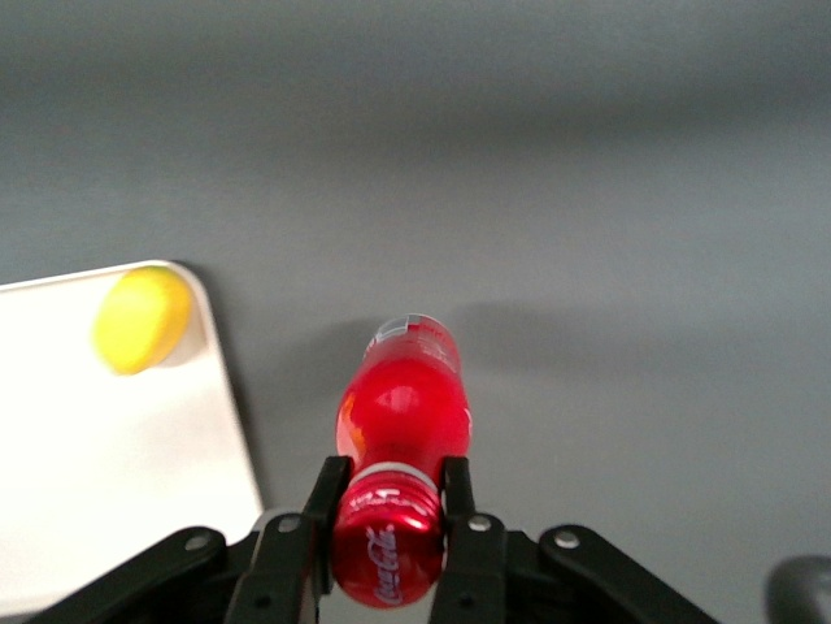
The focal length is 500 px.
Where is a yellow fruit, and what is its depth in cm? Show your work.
Pixel: (143, 317)
Edge pixels: (102, 358), (182, 278)
Size in pixels = √((182 - 102)² + (358 - 278)²) = 113 px
Actual size ≈ 7.3 cm
Depth = focal length · actual size / size in pixels = 500 · 7.3 / 113 = 32.3 cm
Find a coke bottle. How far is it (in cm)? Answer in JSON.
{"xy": [403, 415], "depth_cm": 15.6}
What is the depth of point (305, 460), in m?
0.403
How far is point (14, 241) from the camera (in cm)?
36.8
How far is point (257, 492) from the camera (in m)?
0.408
